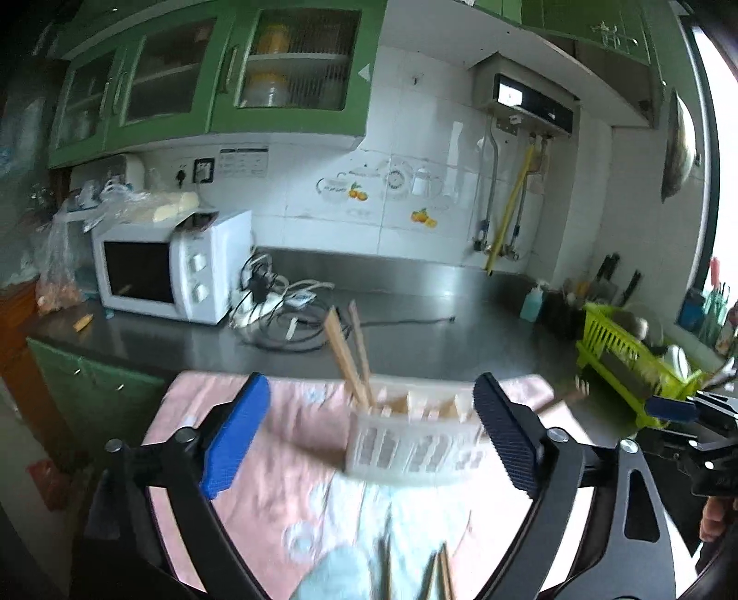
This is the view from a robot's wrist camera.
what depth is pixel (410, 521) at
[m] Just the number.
0.273
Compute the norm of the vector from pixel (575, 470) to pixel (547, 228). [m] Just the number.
1.156
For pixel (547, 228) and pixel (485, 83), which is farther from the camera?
pixel (547, 228)
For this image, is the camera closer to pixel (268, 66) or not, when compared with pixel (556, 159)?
Yes.
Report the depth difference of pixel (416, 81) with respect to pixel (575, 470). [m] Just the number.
0.701
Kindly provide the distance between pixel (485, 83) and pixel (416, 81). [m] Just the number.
0.235
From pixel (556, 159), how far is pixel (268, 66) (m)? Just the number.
1.046
